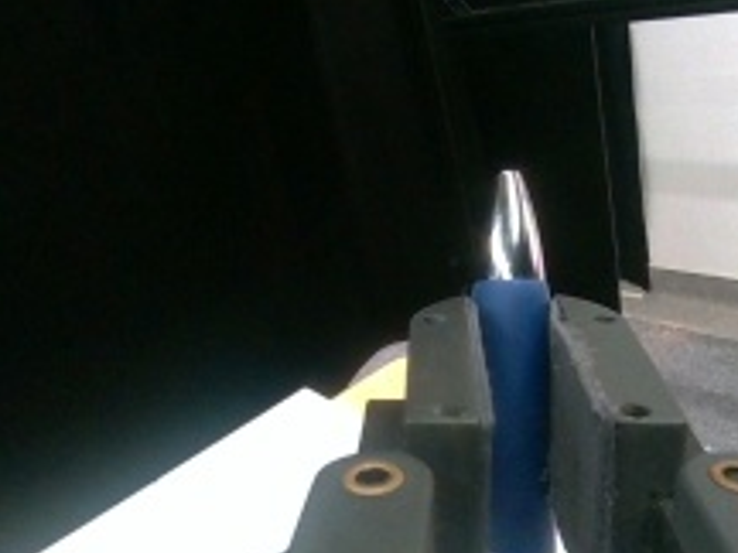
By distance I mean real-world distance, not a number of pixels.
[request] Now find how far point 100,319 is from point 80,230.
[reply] 13.2cm
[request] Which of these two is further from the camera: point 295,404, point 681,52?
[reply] point 681,52
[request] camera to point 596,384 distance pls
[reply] 8.1cm
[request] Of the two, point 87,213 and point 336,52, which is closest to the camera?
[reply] point 87,213
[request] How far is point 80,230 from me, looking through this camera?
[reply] 108.5cm
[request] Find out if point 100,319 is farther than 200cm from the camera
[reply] nope
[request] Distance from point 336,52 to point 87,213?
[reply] 49.9cm
